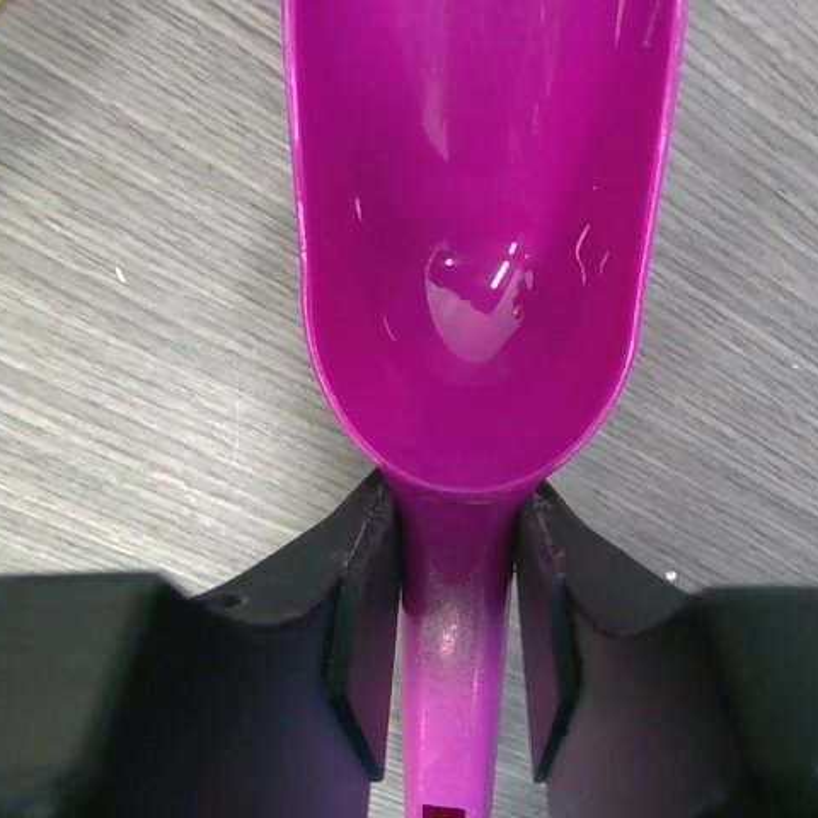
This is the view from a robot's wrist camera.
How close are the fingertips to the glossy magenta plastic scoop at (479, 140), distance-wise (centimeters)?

Approx. 7.3cm.

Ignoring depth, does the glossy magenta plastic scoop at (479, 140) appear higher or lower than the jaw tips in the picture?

Higher.

